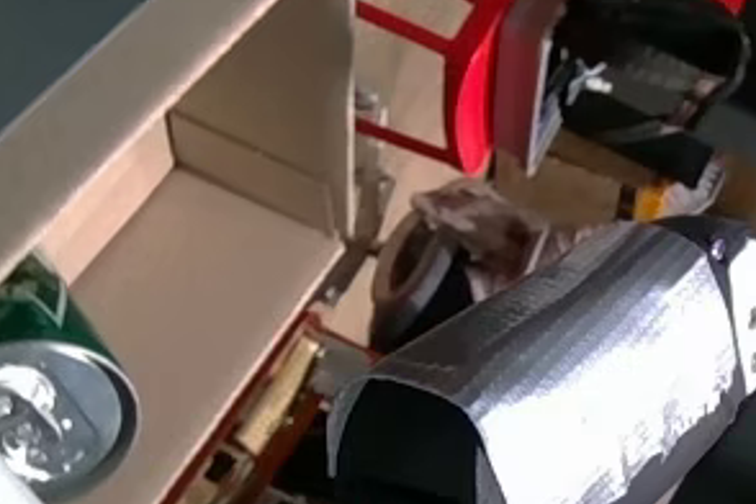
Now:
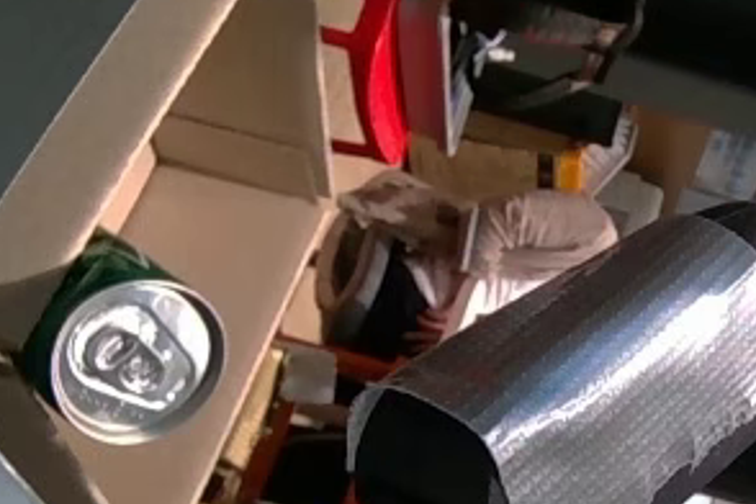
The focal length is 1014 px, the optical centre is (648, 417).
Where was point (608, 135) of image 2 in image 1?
[694, 177]
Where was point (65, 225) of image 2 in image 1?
out of view
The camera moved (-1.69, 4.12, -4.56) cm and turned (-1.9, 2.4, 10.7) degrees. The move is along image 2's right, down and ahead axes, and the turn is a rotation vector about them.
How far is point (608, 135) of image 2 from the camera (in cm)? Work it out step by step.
Same point in image 1: (694, 177)
Lens distortion: small
Corrected for the turn = (694, 177) rotated by (1.9, -2.4, -10.7) degrees = (603, 141)
Disparity in y = 141 - 135 = 6 px, too small to triangulate
Depth by eye ≈ 399.6 cm
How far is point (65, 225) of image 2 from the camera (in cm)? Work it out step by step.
Same point in image 1: out of view, so can't triangulate
Depth by eye ≈ 29.4 cm
